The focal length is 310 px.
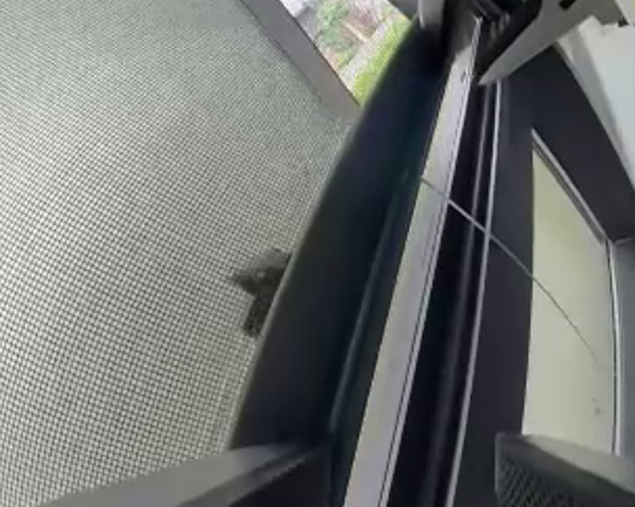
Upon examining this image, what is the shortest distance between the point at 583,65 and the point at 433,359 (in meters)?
1.75

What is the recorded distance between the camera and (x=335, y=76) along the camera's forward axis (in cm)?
54.8

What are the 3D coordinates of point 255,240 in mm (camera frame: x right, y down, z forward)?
(-86, -18, 455)

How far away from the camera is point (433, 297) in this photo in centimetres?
16.2

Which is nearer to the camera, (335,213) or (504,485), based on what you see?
(504,485)

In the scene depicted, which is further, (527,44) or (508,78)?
(508,78)

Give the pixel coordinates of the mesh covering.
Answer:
[7, 178]

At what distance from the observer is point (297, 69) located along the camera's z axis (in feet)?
1.80

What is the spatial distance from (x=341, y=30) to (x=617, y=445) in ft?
3.18

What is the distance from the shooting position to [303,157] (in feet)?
1.74

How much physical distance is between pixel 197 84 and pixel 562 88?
0.57m

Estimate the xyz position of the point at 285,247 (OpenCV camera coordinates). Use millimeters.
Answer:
(-47, -9, 477)

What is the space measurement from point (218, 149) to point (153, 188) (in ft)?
0.35

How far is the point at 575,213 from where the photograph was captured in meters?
0.58

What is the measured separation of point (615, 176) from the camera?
0.47 m

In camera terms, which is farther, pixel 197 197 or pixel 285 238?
pixel 285 238

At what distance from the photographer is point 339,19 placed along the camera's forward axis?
47.8 centimetres

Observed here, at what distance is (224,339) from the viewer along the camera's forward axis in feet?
1.32
